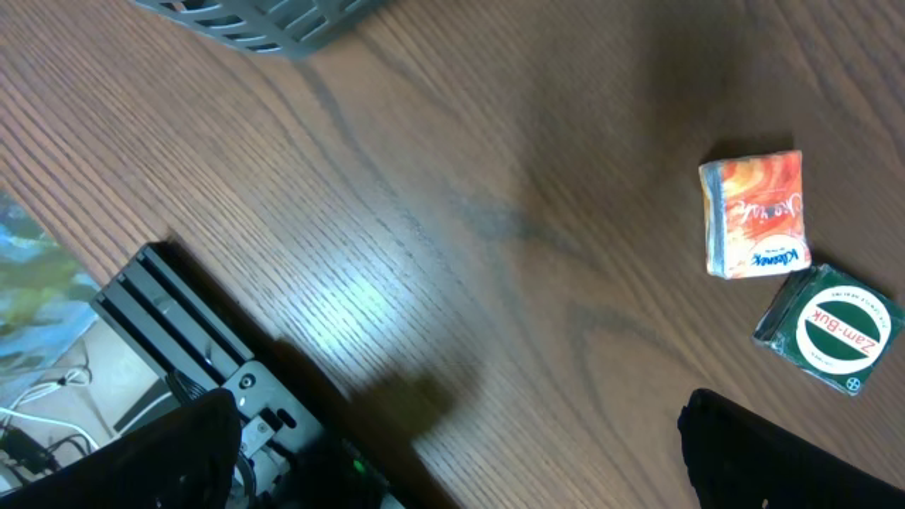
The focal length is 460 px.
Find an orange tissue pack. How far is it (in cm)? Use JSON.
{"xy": [752, 184], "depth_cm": 27.1}
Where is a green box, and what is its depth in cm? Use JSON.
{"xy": [830, 324], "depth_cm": 28.2}
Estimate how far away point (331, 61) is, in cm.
30.8
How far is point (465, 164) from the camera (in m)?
0.309
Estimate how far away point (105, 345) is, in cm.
32.8
